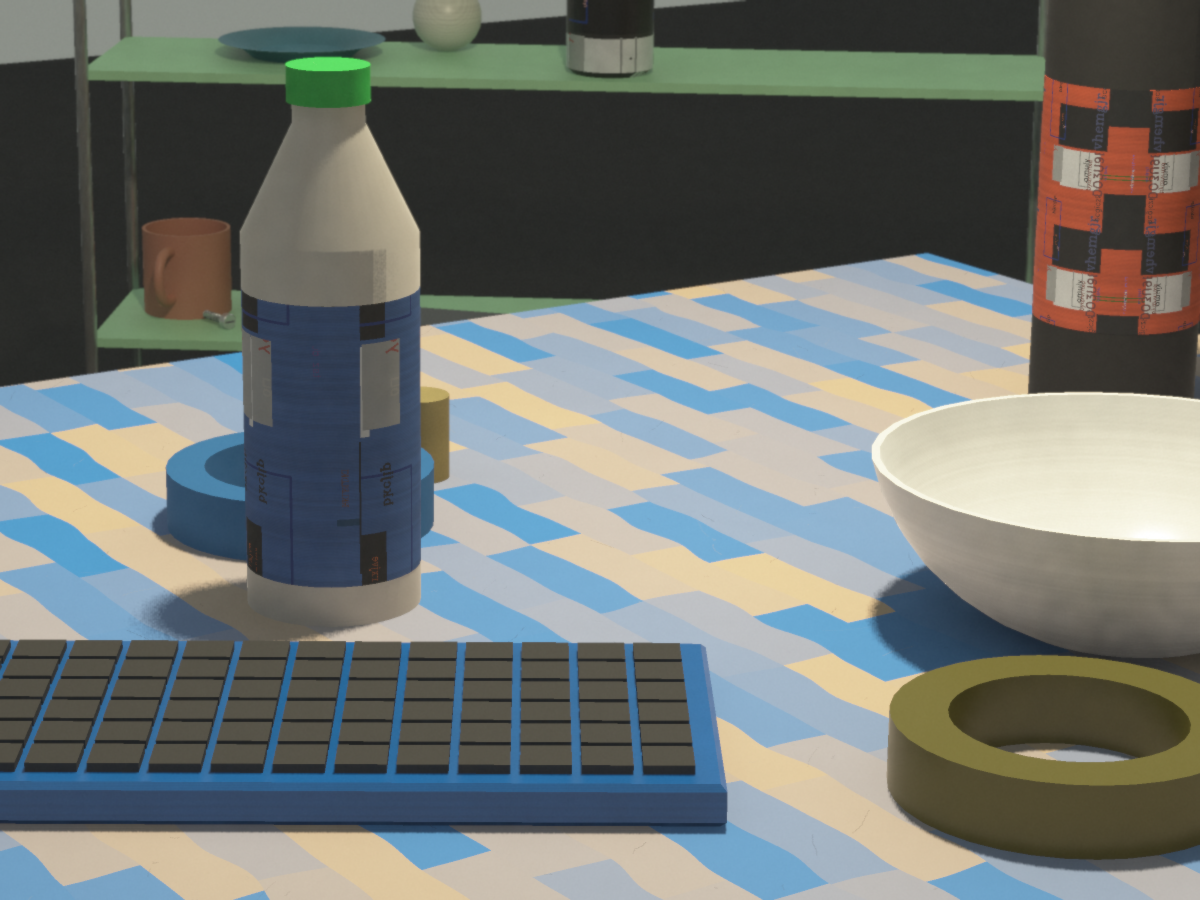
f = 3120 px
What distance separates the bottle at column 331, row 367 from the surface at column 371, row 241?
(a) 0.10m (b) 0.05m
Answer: (b)
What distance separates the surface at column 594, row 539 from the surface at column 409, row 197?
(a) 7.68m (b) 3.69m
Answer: (b)
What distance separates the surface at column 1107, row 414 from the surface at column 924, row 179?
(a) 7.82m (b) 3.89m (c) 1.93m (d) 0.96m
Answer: (b)
